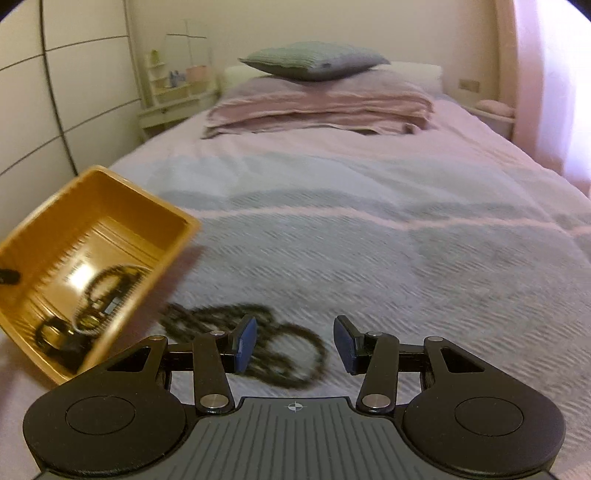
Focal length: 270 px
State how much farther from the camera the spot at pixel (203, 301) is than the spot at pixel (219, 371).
21.9 centimetres behind.
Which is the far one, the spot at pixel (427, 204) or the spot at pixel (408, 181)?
The spot at pixel (408, 181) is further.
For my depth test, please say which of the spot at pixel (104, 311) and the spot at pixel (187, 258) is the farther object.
The spot at pixel (187, 258), it's more distant.
